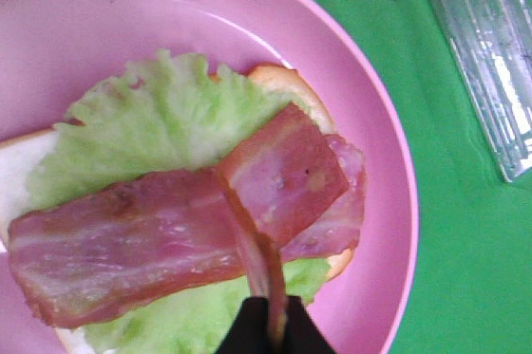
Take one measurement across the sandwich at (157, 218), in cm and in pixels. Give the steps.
Physical span: about 12.9 cm
Endpoints: (28, 304), (324, 108)
Span in pixels = sqrt((324 - 28)^2 + (304 - 108)^2) = 355 px
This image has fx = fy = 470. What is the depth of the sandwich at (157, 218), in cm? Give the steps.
Depth = focal length * physical span / span in pixels = 470 * 12.9 / 355 = 17.1 cm
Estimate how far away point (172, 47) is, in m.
0.185
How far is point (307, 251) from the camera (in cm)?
18.7
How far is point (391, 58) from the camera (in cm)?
22.7
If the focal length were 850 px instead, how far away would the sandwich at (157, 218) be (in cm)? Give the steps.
Depth = focal length * physical span / span in pixels = 850 * 12.9 / 355 = 30.9 cm
